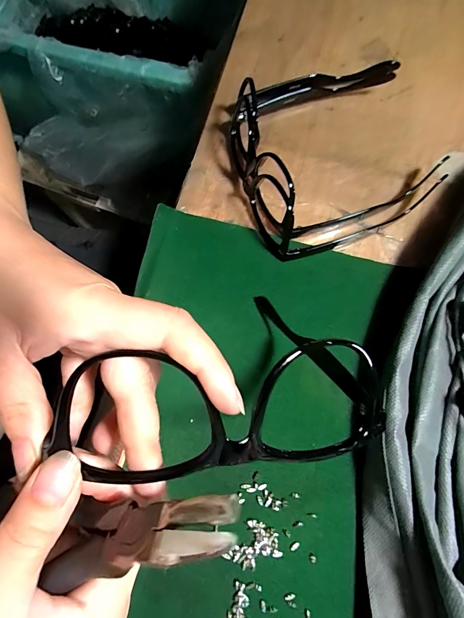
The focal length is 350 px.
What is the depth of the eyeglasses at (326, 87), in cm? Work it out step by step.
Opposite edges: (258, 234), (450, 157)
Actual size ~ 17.6 cm
Apparent size = sqrt((450 - 258)**2 + (234 - 157)**2) = 207 px
Distance from the camera = focal length * actual size / apparent size = 350 * 17.6 / 207 = 29.8 cm
